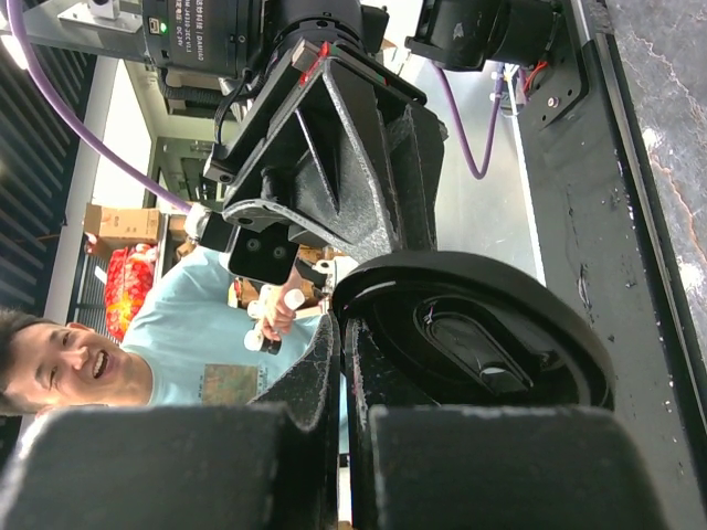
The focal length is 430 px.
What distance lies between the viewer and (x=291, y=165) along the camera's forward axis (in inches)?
7.68

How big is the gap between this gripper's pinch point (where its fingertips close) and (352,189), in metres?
0.048

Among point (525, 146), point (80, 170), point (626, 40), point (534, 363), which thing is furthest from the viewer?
point (80, 170)

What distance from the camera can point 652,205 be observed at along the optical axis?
337 mm

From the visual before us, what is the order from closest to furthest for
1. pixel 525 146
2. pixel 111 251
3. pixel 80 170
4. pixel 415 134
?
pixel 415 134, pixel 525 146, pixel 111 251, pixel 80 170

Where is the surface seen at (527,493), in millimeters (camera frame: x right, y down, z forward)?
(12, 16, 30)

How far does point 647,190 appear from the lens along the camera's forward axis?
0.341 m

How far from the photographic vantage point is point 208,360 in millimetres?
1029

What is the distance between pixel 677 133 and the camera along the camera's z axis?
317 mm

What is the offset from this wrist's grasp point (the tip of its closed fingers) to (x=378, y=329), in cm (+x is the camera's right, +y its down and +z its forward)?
(1.1, 0.1, 0.2)

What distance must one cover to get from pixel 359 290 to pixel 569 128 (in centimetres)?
39.0

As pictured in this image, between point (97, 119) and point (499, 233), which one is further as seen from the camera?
point (97, 119)

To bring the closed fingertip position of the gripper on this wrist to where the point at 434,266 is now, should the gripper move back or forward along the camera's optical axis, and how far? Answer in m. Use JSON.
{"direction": "back", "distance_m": 0.030}

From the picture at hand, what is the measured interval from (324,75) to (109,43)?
70.6cm

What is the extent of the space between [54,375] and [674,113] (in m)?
0.965

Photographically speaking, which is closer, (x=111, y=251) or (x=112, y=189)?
(x=111, y=251)

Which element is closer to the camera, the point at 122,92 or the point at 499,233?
the point at 499,233

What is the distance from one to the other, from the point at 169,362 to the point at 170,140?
15.894ft

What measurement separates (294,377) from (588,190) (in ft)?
1.306

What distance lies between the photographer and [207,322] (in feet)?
3.474

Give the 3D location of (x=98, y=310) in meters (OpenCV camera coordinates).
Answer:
(-2.335, 0.413, 3.966)

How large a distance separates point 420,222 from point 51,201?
478.1cm

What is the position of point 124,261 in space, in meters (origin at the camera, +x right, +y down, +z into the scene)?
(-1.792, -0.040, 3.390)

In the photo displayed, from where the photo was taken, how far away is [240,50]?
0.756ft

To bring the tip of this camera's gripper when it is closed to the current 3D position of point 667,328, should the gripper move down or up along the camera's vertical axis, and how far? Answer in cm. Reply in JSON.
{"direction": "down", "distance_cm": 2.6}

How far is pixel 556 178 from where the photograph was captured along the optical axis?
0.442 meters

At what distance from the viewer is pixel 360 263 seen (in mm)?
143
